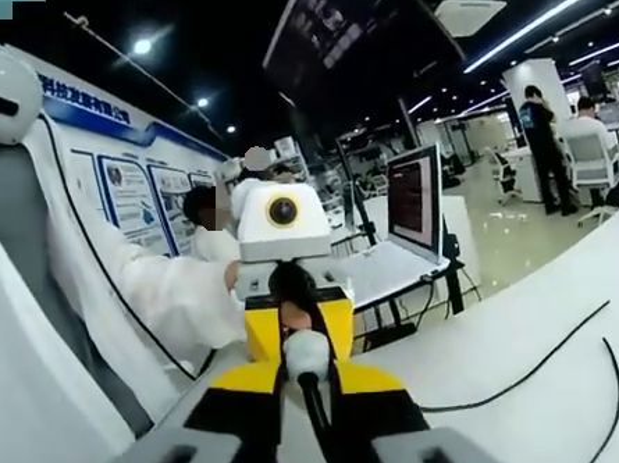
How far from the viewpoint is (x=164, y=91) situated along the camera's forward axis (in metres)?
2.812

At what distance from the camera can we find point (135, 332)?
0.264m

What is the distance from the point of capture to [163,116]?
2924 mm

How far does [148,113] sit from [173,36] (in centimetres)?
93.1

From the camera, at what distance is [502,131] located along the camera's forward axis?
440.6 cm

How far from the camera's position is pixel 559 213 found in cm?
252.7

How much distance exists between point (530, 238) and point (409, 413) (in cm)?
320.8

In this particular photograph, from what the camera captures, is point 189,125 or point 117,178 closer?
point 117,178

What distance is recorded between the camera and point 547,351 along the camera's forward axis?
0.344 metres

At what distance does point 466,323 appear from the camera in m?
0.546

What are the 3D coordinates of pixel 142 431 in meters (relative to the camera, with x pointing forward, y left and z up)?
(0.182, 0.148, -0.177)

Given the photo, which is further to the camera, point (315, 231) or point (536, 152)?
point (536, 152)

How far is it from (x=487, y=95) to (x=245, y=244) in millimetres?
6248

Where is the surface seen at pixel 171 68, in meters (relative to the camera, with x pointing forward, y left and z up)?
(2.523, 1.474, 1.737)

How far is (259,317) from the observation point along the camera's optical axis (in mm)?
163

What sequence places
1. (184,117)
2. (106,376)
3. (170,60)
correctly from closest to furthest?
(106,376), (170,60), (184,117)

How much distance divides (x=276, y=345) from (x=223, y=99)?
4.211m
